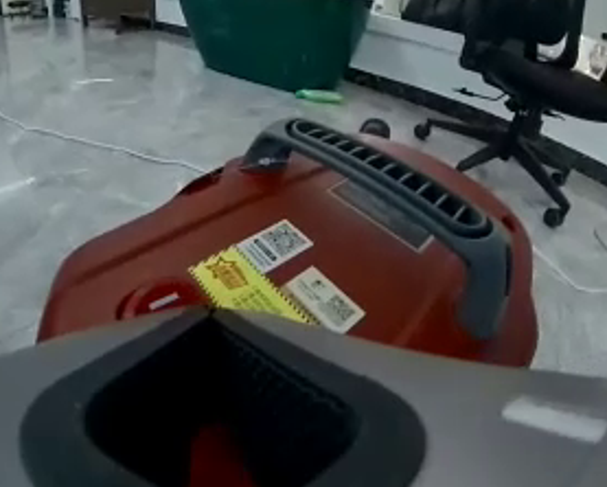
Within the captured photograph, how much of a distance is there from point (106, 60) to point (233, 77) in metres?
0.893

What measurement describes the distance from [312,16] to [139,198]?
116.2 cm

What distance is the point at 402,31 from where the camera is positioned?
160.5 cm

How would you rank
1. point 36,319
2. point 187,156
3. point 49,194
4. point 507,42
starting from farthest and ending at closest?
1. point 507,42
2. point 187,156
3. point 49,194
4. point 36,319

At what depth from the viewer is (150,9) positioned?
7.905 ft

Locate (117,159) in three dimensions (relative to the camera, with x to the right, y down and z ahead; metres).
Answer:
(-0.563, -0.240, 0.870)

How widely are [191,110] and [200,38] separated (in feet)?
2.360

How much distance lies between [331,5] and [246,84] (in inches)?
24.06

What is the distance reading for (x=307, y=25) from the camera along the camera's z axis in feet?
4.335

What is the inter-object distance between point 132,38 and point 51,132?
1932mm

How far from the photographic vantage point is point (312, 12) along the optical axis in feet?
4.149

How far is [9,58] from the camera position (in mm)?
1415

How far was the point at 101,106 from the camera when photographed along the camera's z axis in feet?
3.629

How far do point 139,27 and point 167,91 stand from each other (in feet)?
6.913

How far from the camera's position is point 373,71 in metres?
1.818

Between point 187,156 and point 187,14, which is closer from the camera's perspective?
point 187,156

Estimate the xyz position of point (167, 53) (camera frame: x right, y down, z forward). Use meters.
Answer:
(-0.911, -1.311, 1.888)

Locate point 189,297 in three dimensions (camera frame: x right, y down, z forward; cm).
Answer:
(-4.0, 2.1, 11.6)

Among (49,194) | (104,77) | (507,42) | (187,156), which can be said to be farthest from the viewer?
(104,77)

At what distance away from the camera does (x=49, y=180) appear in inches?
28.55

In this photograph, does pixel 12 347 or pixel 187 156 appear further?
pixel 187 156

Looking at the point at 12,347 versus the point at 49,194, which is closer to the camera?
the point at 12,347

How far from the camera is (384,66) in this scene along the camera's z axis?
1.772 m
